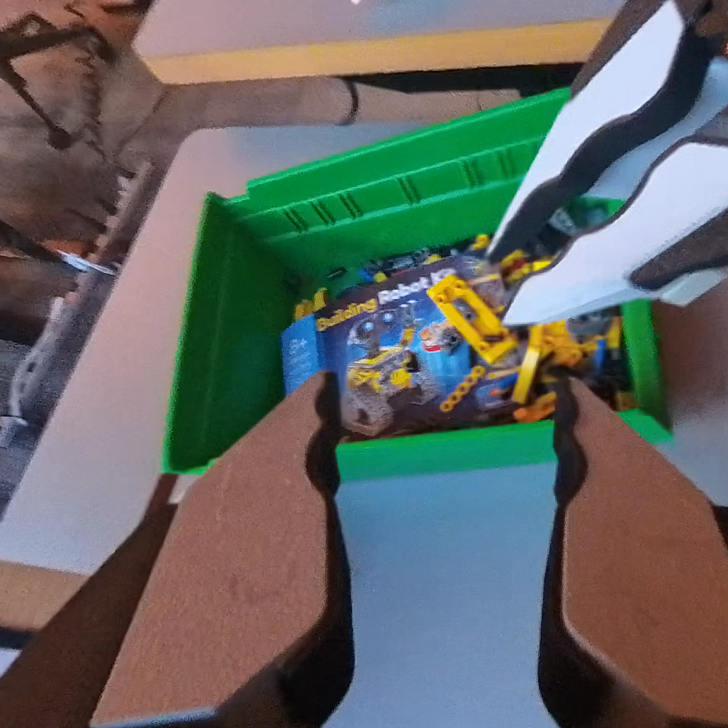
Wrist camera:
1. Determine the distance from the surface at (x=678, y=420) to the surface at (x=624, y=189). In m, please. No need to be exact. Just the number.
0.18
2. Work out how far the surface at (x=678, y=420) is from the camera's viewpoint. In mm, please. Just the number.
329
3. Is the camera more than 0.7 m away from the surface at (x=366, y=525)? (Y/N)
N.
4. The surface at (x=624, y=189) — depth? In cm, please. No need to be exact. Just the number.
21
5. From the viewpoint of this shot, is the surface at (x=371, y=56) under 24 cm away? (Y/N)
N.
